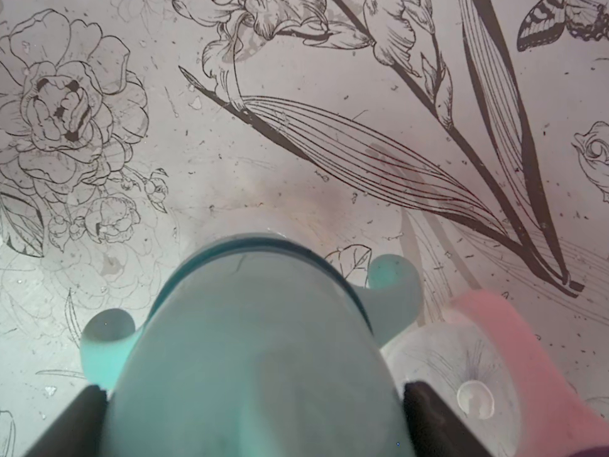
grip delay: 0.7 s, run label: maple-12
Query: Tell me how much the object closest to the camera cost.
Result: Can't tell from the photo
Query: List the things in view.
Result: A rounded teal object with side knobs, a pink object with a clear round part, dark gripper fingers, and a white surface with floral and butterfly drawings.
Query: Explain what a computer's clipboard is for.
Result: It temporarily holds copied or cut data so it can be pasted elsewhere.
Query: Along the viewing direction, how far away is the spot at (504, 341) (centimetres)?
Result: 17.1
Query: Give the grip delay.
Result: 0.7 s
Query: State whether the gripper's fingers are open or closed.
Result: Open, fingers apart
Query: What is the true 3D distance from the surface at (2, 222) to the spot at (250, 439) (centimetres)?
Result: 24.4
